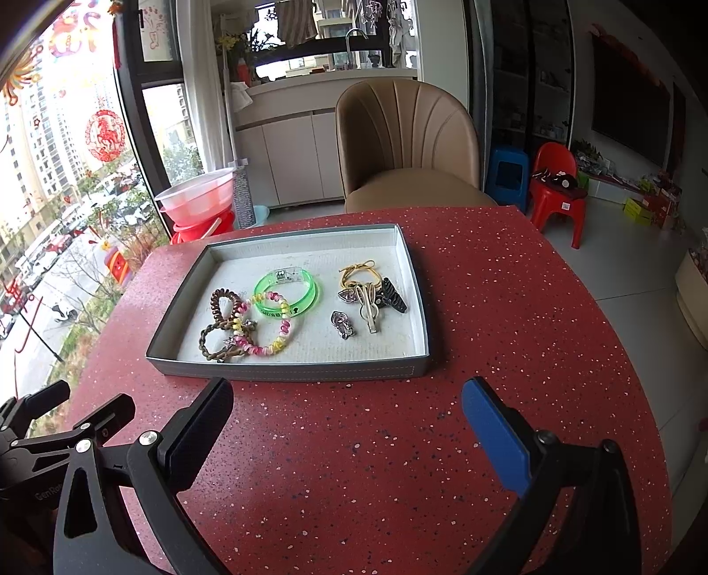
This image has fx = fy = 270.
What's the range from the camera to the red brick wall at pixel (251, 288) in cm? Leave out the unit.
not in view

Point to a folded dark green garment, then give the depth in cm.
not in the image

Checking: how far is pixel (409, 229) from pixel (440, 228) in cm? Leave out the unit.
5.2

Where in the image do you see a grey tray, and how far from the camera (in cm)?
(288, 370), 22.4 centimeters

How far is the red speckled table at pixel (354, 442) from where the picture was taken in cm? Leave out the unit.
19.8

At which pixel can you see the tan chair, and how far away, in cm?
(407, 146), 91.9 centimeters

